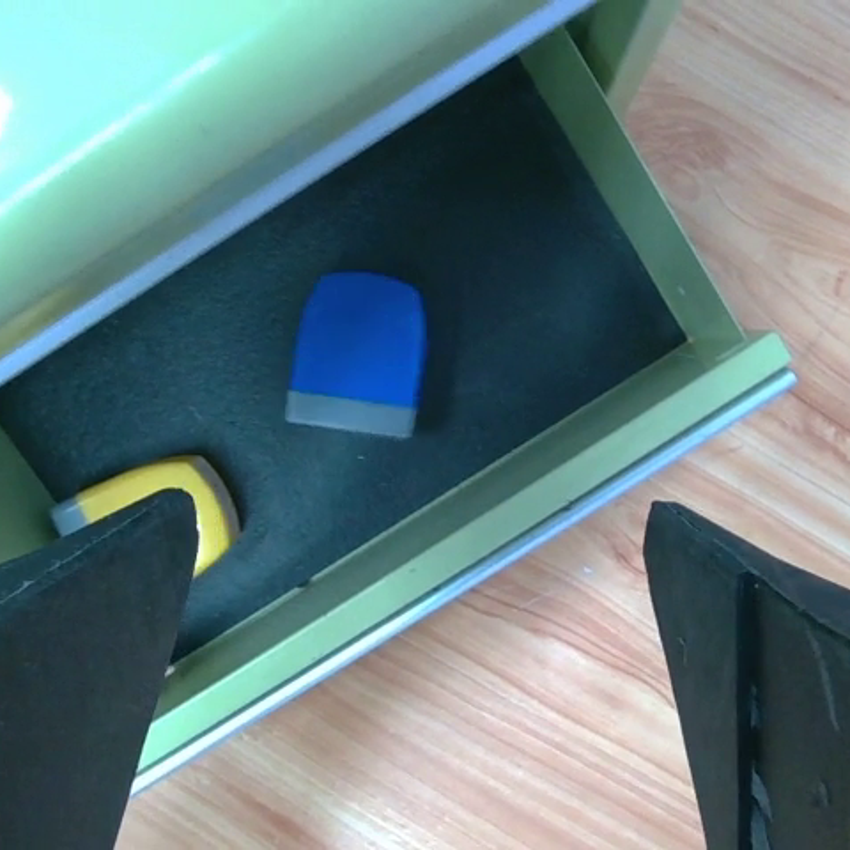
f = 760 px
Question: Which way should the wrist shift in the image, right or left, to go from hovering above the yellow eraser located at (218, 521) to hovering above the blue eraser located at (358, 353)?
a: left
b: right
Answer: b

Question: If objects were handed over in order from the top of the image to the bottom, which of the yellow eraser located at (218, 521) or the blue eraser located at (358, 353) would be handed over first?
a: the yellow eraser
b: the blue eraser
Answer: b

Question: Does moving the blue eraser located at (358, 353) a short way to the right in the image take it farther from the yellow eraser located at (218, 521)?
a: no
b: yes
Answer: b

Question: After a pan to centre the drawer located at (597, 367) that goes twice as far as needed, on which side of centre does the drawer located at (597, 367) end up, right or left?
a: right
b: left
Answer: b

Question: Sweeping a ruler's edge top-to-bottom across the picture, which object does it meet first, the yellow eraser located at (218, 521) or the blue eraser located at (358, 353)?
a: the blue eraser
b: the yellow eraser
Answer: a

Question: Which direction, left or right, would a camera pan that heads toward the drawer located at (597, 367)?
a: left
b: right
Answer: b

